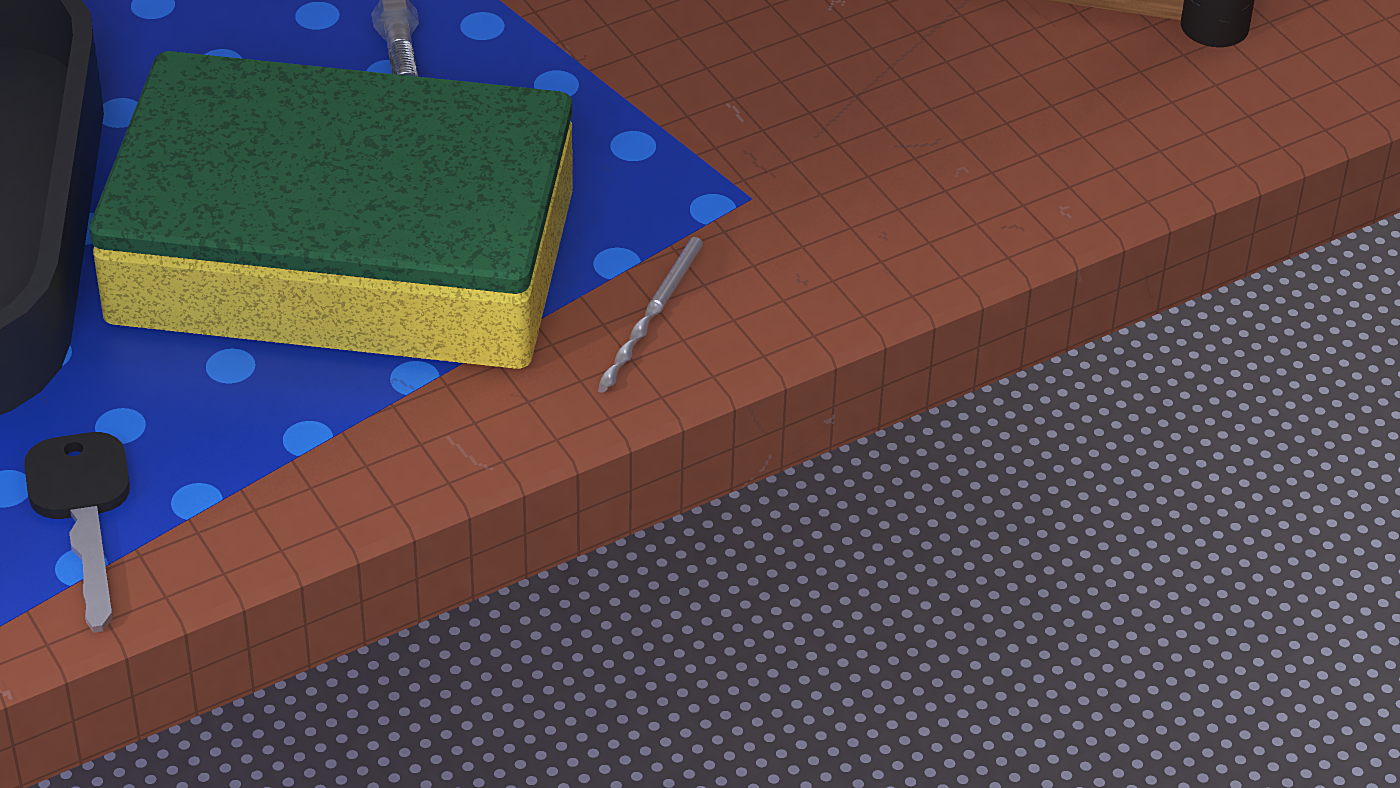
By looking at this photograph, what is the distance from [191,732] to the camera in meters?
1.513

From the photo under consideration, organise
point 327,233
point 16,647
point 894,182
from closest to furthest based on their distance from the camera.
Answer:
point 16,647, point 327,233, point 894,182

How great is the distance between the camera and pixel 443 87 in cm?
72.8

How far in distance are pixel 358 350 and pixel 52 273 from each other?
0.066 metres

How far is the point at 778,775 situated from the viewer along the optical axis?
4.931ft

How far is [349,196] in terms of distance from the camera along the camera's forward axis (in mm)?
702

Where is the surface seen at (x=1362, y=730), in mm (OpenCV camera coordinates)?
(306, 155, 1528)

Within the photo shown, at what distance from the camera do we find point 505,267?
2.257 ft

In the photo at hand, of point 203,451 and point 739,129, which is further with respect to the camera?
point 739,129

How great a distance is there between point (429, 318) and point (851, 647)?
2.883 feet

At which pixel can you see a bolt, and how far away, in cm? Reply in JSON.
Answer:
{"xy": [397, 33], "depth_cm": 77.4}

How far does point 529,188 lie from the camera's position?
0.705 m

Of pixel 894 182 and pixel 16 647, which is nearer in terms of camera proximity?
pixel 16 647

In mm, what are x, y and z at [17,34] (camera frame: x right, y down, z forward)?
(-159, -84, 772)

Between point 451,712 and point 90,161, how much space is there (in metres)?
0.808

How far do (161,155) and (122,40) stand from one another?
0.082 meters

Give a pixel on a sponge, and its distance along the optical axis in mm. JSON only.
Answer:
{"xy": [336, 209], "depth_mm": 699}

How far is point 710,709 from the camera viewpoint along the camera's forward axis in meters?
1.529

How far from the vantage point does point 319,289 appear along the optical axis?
27.42 inches
